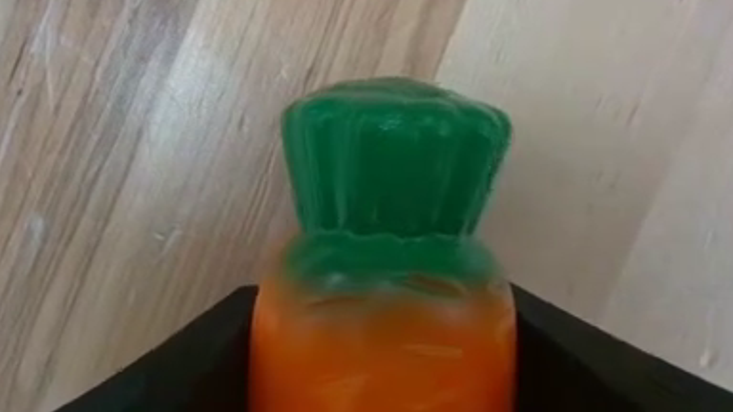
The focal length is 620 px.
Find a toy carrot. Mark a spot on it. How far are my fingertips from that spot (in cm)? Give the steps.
Where the fingertips would meet: pixel (368, 311), depth ≈ 11.0 cm
Toy carrot: pixel (384, 332), depth ≈ 8.1 cm
Forward = object depth - fingertip depth = 8.1 - 11.0 = -2.9 cm
Right of the fingertips ≈ 0.0 cm
Down from the fingertips ≈ -0.2 cm
Total distance = sqrt(forward^2 + right^2 + down^2) = sqrt((-2.9)^2 + 0.0^2 + (-0.2)^2) = 2.9 cm
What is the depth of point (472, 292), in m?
0.083
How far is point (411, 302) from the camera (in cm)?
8.2
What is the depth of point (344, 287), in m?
0.083
